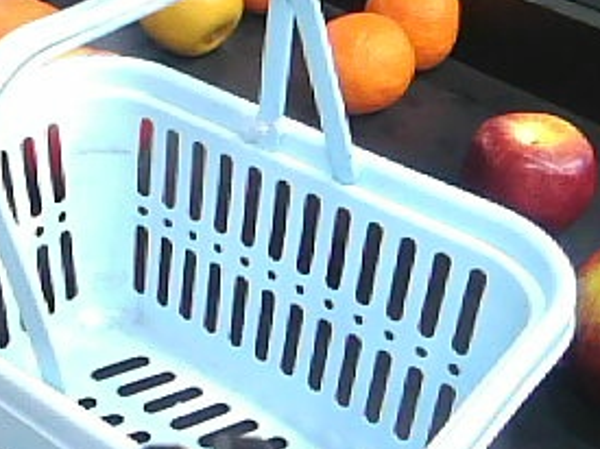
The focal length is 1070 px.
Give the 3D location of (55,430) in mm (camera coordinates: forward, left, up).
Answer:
(343, 80, -67)

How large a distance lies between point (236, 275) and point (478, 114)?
13.43 inches

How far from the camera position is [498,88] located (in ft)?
2.784

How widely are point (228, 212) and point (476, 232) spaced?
0.141 meters

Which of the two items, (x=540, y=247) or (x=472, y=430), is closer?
(x=472, y=430)

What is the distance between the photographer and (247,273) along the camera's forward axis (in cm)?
52.9

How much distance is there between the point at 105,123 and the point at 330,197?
12.4 cm

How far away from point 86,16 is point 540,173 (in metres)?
0.362

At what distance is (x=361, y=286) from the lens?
500 millimetres

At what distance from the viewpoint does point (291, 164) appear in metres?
0.486

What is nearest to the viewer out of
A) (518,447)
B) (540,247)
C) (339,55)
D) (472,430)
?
(472,430)

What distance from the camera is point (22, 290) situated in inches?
13.87

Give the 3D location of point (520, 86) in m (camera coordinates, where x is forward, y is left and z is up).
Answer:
(0.850, -0.167, 0.107)

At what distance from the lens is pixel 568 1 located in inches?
32.26

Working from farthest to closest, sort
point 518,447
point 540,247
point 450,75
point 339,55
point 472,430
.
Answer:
point 450,75 → point 339,55 → point 518,447 → point 540,247 → point 472,430

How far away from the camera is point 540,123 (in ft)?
2.178

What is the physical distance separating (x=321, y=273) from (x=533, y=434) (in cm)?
14.5

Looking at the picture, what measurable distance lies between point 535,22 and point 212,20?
24.1 cm

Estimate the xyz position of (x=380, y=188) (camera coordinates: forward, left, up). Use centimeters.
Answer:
(46.7, -3.4, 1.5)

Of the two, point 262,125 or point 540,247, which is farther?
point 262,125

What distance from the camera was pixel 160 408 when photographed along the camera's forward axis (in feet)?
1.779

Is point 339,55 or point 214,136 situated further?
point 339,55

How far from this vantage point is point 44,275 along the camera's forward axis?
55.4 cm
